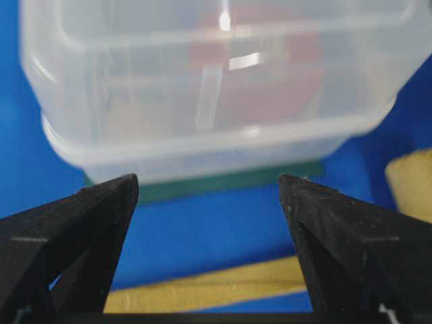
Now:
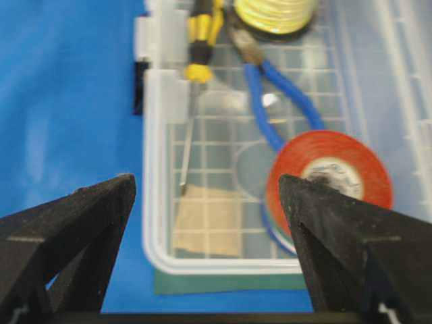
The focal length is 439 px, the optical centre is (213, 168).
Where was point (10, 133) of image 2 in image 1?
out of view
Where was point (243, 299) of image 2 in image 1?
[186, 213]
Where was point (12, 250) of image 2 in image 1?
on the gripper
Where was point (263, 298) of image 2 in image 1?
[207, 209]
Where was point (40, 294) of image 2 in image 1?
on the gripper
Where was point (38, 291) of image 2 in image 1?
on the gripper
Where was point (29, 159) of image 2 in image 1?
out of view
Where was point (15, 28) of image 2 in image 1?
out of view
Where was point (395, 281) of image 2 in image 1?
on the gripper
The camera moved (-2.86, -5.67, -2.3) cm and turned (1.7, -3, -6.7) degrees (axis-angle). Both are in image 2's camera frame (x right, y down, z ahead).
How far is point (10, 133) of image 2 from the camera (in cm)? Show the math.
In image 1: out of view, so can't triangulate
Depth ~ 35.1 cm
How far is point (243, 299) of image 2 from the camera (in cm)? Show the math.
In image 1: (186, 213)
Lens distortion: small
Corrected for the turn = (186, 213) rotated by (-1.7, 3, 6.7) degrees = (203, 224)
Shift in y = 224 - 299 = -75 px
Pixels from centre = 224 - 168 = 56 px
Depth = (focal length * move down - pixels from centre * move ahead) / shift = (439 * (-5.67) - 56 * (-2.3)) / (-75) = (-2489.13 - (-128.8)) / (-75) = -2360.33 / (-75) = 31.5 cm
